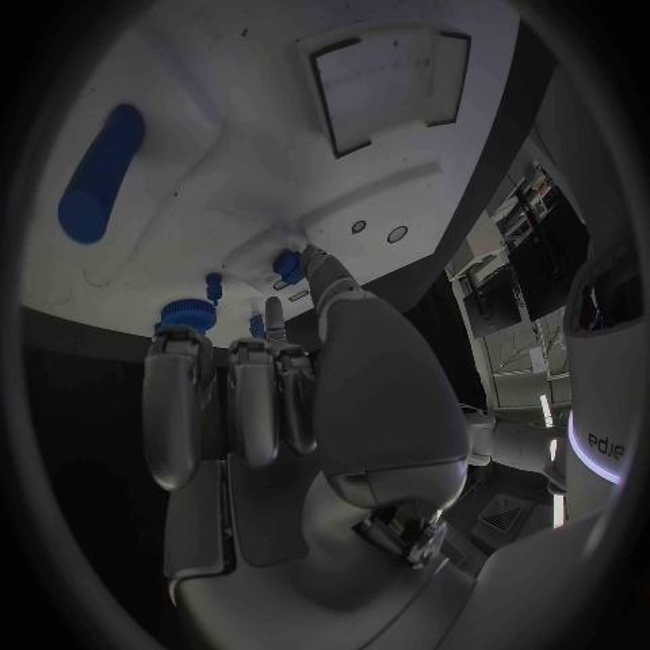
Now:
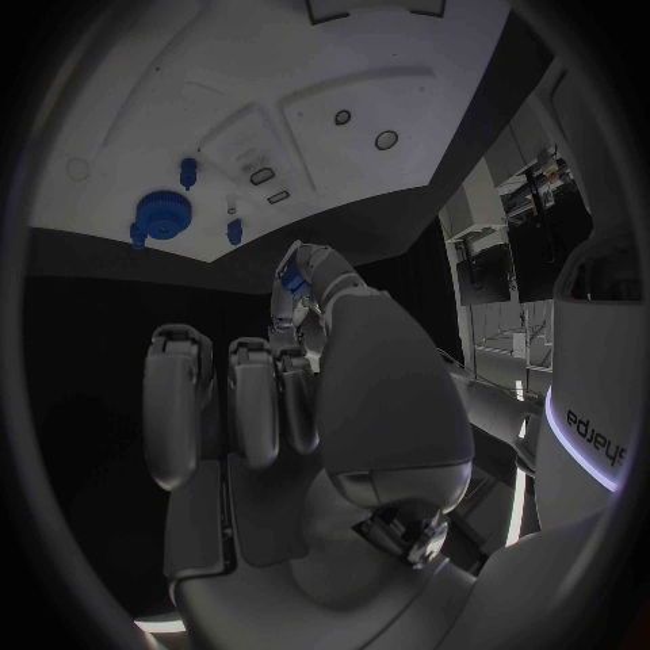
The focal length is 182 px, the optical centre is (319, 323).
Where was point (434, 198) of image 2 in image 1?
[440, 258]
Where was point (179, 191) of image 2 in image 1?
[204, 299]
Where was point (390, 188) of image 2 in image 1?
[400, 266]
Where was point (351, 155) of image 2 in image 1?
[365, 252]
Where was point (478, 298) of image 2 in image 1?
[490, 327]
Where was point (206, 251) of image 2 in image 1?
[228, 340]
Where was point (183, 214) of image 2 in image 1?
[209, 318]
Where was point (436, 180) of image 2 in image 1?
[442, 246]
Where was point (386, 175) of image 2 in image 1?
[397, 258]
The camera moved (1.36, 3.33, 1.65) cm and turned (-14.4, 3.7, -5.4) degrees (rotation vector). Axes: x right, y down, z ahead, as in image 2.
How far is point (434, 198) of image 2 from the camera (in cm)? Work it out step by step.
In image 1: (440, 258)
Lens distortion: too large to triangulate
Depth ≈ 25.4 cm
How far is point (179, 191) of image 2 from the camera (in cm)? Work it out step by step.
In image 1: (204, 299)
Lens distortion: too large to triangulate
Depth ≈ 13.1 cm
